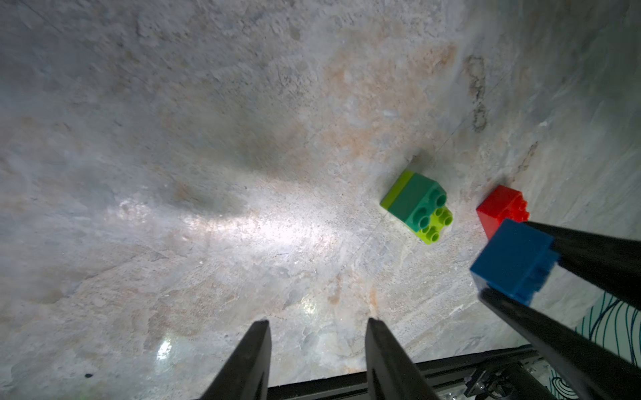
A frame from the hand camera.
Prompt: Report the depth value at the dark-blue brick near (x=513, y=260). Answer in metres. Round it. Just the number.
Response: 0.12

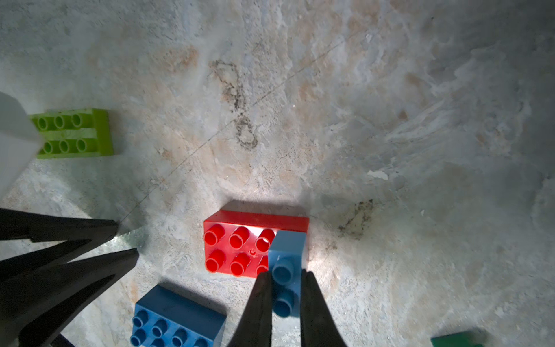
Prompt: Report the depth value at the red brick near (x=240, y=240). Answer in metres. Round it. Just the number.
Response: 0.12

